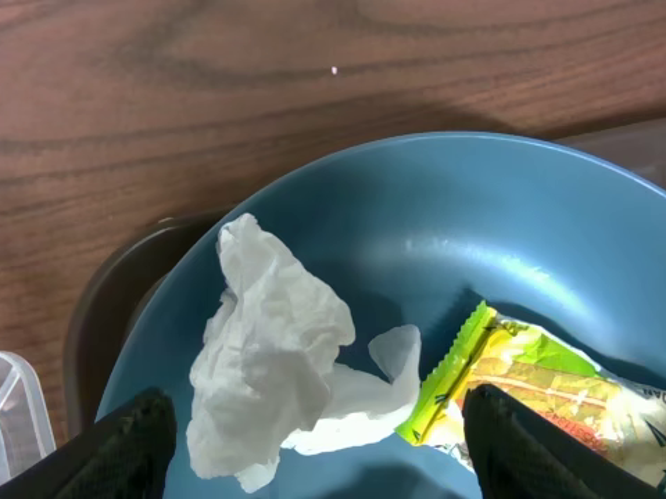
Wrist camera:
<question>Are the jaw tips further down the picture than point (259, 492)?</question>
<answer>No.</answer>
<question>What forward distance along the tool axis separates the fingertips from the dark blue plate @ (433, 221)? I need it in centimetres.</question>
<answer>7.8 centimetres.</answer>
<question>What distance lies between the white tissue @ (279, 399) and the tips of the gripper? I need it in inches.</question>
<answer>0.5 inches.</answer>
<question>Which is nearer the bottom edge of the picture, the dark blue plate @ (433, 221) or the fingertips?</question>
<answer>The fingertips.</answer>
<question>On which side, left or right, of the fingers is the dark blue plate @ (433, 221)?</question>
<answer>Right.</answer>
